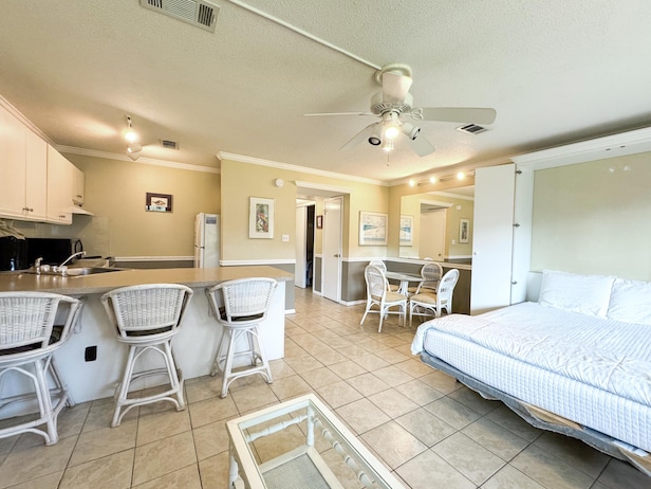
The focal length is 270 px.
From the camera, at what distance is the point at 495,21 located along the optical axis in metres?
1.40

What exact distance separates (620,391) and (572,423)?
1.00 ft

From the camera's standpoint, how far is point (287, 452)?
60.0 inches

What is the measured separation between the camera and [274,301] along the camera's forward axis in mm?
2751

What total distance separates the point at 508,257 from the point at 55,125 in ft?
17.4

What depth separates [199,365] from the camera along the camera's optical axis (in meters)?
2.48

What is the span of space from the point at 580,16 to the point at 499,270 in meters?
2.52

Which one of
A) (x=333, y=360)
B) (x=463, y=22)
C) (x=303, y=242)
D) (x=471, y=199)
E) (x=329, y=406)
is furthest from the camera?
(x=303, y=242)

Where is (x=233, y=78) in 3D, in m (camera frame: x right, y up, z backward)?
(-0.68, 1.22, -2.02)

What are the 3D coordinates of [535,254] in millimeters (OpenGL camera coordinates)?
(2646, -128, -3376)

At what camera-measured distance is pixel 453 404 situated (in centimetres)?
211

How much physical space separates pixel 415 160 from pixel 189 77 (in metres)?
3.02

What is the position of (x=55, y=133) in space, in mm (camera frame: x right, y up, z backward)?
(-3206, 1311, -3286)

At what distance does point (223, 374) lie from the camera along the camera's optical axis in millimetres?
2412

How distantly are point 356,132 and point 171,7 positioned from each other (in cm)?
188

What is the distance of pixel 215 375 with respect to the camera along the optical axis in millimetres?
2494

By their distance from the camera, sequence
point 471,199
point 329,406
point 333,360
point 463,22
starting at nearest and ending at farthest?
1. point 463,22
2. point 329,406
3. point 333,360
4. point 471,199

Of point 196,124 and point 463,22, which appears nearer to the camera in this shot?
point 463,22

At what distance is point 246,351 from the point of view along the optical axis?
8.63 feet

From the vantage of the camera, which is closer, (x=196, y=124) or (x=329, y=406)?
(x=329, y=406)

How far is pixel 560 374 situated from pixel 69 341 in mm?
3282

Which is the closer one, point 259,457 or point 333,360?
point 259,457

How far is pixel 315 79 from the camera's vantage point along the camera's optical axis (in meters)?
1.98
